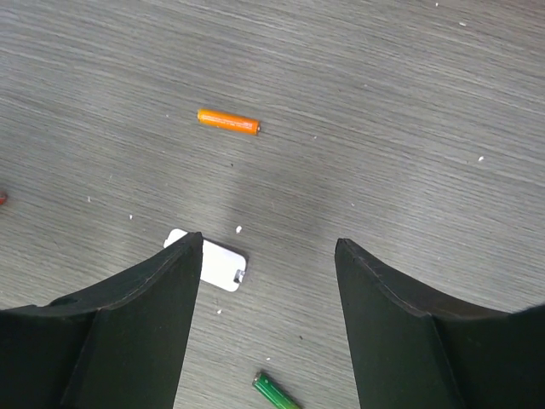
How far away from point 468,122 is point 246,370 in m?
0.233

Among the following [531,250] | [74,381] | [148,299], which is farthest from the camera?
[531,250]

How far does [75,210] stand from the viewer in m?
0.245

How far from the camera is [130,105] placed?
9.38 inches

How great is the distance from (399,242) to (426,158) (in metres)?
0.060

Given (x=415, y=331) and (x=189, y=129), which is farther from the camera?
(x=189, y=129)

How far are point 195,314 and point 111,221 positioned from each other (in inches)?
3.60

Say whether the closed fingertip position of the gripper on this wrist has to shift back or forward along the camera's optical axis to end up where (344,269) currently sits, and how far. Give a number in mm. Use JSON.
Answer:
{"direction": "back", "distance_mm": 19}

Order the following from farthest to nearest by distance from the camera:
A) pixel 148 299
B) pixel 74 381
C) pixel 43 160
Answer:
pixel 43 160, pixel 148 299, pixel 74 381

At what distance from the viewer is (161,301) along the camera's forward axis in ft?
0.321

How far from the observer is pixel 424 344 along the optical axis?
62 millimetres

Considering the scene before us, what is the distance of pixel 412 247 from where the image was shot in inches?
9.01

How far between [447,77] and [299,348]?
21.3 cm

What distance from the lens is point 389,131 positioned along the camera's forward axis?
0.742 feet

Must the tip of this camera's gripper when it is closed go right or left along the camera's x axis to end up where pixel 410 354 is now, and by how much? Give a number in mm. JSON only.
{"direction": "right", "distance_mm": 31}

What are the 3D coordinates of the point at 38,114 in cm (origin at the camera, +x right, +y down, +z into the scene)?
(-17.3, -6.6, 24.3)

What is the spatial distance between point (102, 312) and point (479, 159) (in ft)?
0.783

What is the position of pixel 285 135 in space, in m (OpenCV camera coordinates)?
(0.008, -0.047, 0.231)

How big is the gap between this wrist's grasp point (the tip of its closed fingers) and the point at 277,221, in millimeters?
86

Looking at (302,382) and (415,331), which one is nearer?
(415,331)

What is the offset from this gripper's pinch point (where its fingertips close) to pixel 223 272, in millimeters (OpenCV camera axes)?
(-32, 29, 83)

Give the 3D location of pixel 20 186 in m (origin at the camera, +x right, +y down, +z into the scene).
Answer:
(-0.190, -0.014, 0.247)

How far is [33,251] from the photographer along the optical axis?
0.818 feet

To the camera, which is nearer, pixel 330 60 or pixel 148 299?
pixel 148 299

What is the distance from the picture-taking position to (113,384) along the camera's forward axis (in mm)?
71

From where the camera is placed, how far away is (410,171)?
226mm
